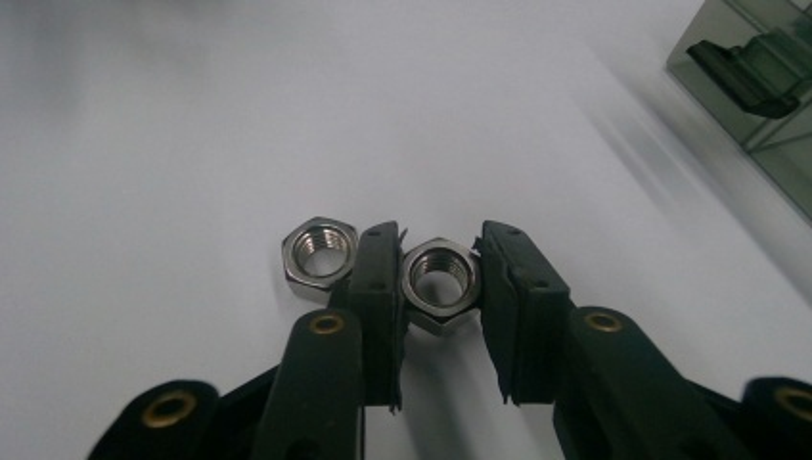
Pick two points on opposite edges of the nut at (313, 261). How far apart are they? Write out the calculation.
Physical size ≈ 2.3 cm
Opposite edges: (298, 293), (334, 221)
Size in the image = √((334 − 298)² + (293 − 221)²) = 80 px
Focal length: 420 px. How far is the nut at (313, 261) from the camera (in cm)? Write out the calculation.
Distance = focal length × physical size ÷ size in the image = 420 × 2.3 ÷ 80 = 12.1 cm
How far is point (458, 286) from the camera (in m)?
0.108
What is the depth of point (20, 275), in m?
0.118
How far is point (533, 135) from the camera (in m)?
0.150
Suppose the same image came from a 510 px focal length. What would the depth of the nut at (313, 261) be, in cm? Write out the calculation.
Distance = focal length × physical size ÷ size in the image = 510 × 2.3 ÷ 80 = 14.7 cm
